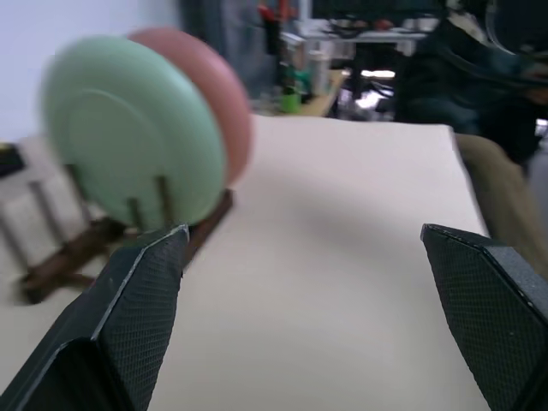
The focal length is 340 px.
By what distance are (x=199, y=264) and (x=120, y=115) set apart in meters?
0.155

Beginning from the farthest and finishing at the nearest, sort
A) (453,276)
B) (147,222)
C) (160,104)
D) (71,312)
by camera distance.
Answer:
1. (147,222)
2. (160,104)
3. (453,276)
4. (71,312)

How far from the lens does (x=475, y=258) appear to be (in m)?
0.075

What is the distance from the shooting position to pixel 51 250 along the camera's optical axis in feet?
1.184

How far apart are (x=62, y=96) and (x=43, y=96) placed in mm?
33

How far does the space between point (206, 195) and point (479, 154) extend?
72.8 centimetres

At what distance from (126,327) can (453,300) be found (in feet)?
0.250

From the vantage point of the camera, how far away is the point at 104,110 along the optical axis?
11.42 inches

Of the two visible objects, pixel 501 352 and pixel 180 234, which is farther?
pixel 180 234

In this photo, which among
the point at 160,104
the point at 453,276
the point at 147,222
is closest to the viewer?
the point at 453,276

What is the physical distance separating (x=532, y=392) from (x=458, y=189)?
44.5 cm

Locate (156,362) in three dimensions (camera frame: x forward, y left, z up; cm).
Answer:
(7.4, 2.6, -3.4)

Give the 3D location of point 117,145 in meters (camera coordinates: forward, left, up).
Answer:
(0.307, 0.142, 0.056)

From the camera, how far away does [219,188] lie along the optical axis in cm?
32.8

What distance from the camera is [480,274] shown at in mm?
73

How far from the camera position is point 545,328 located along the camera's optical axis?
0.187 feet

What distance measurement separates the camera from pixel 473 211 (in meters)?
0.407

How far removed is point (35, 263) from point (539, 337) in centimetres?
41.0

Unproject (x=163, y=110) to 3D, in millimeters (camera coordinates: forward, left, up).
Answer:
(271, 89, 78)

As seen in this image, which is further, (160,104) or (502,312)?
(160,104)

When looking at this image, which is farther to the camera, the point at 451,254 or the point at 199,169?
the point at 199,169

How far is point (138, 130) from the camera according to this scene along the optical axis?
29.0 cm

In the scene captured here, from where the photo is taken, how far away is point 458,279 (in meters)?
0.082
